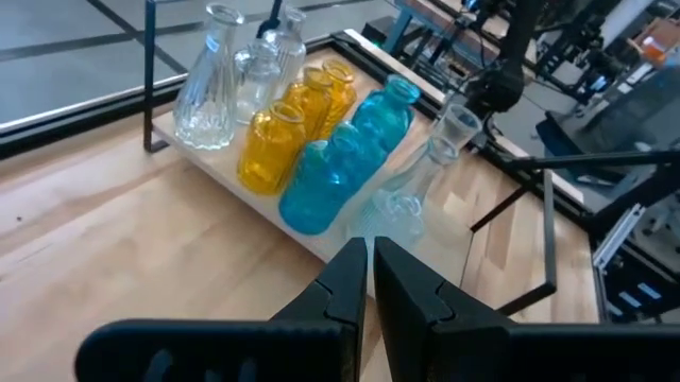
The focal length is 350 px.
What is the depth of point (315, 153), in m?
0.326
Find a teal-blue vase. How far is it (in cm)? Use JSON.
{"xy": [384, 116], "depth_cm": 41.1}
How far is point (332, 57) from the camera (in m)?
0.790
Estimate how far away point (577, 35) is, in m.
2.122
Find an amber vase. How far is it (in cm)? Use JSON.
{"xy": [308, 93], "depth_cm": 37.3}
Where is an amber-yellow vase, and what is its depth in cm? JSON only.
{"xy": [274, 138], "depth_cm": 33.7}
